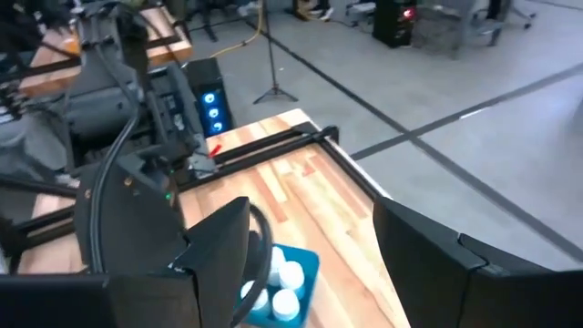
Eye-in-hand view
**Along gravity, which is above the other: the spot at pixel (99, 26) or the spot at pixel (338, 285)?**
It's the spot at pixel (99, 26).

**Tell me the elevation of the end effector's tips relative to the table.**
I'd estimate 17 in.

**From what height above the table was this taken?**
The camera is at 20 in.

